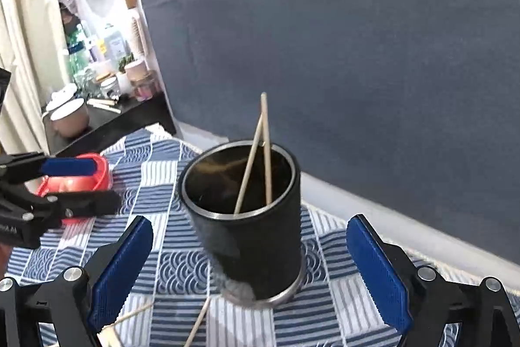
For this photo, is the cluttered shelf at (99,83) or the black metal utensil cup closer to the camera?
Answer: black metal utensil cup
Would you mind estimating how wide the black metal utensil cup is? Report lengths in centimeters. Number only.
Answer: 9.0
